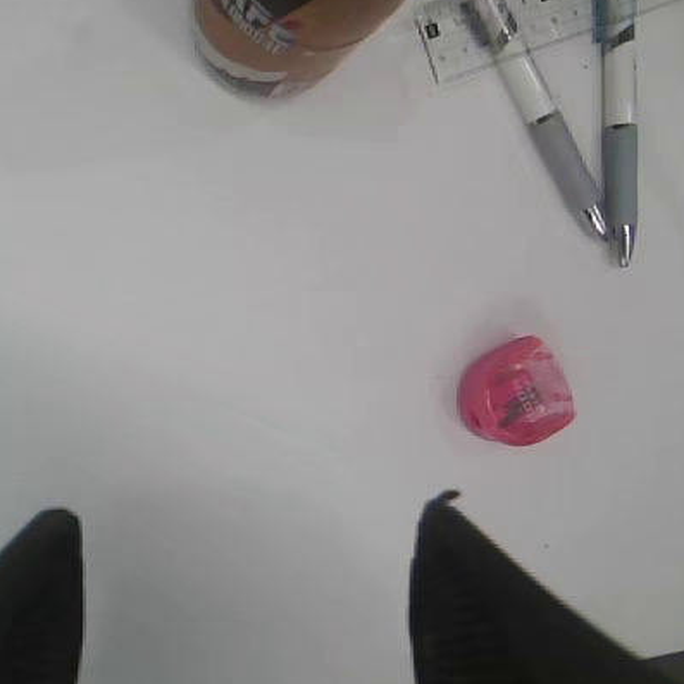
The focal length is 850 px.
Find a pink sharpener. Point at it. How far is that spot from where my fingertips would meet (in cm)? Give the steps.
Where the fingertips would meet: at (249, 568), depth ≈ 12.0 cm
Pink sharpener: at (514, 391), depth ≈ 32.2 cm
Forward = object depth - fingertip depth = 32.2 - 12.0 = 20.2 cm
Right of the fingertips ≈ 10.4 cm
Down from the fingertips ≈ -1.4 cm
Straight-line distance = sqrt(forward^2 + right^2 + down^2) = sqrt(20.2^2 + 10.4^2 + (-1.4)^2) = 22.8 cm
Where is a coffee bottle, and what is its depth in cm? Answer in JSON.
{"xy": [279, 21], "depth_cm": 24.6}
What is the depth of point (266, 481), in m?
0.318
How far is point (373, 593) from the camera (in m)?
0.329
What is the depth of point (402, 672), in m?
0.333
